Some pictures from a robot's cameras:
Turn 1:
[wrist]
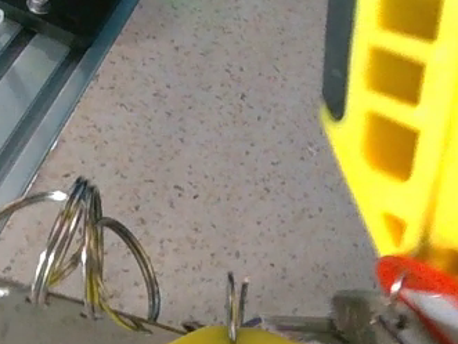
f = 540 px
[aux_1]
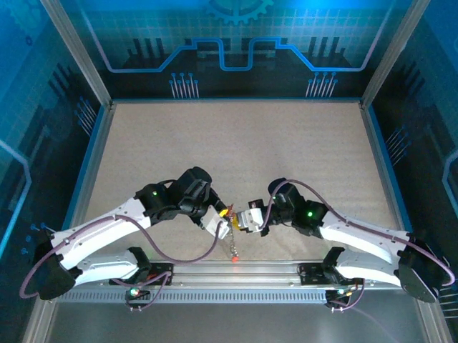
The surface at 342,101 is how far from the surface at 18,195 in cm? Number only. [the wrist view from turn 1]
20.3
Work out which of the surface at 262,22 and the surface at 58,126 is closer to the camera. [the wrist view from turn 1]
surface at 58,126
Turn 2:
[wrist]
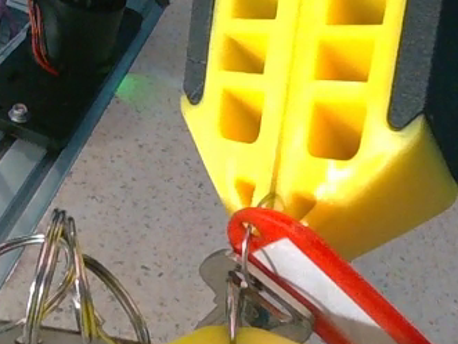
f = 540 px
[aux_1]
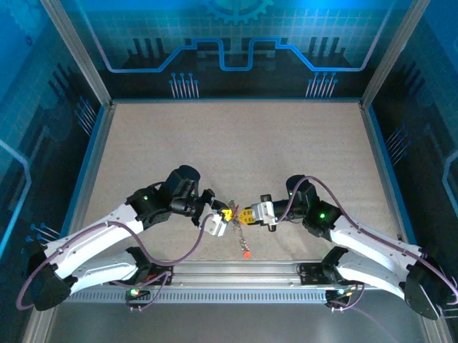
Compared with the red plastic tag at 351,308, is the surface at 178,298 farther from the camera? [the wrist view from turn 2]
Yes
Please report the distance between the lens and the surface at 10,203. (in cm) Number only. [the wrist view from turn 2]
32.5
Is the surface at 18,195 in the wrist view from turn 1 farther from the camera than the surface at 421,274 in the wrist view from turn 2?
No
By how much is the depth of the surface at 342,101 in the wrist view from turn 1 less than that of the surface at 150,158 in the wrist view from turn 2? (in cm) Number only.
30.0
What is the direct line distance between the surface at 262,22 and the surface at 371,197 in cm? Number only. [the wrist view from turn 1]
32.1
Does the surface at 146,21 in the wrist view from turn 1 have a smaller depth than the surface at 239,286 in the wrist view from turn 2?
No
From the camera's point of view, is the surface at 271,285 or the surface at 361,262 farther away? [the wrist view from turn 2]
surface at 361,262
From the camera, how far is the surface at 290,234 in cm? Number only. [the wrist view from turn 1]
30.4
